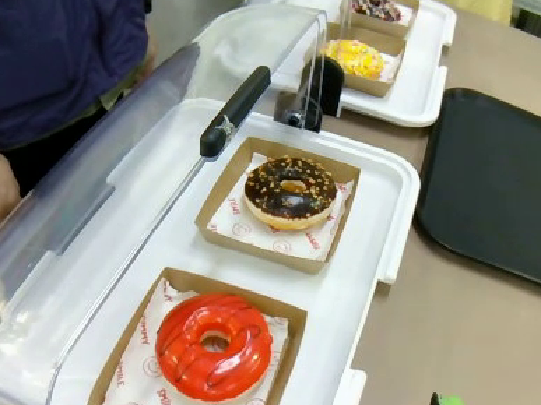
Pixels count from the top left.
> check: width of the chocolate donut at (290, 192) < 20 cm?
Yes
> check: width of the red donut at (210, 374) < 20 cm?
Yes
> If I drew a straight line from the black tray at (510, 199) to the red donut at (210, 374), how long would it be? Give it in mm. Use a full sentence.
As the crow flies, the black tray at (510, 199) to the red donut at (210, 374) is 431 mm.
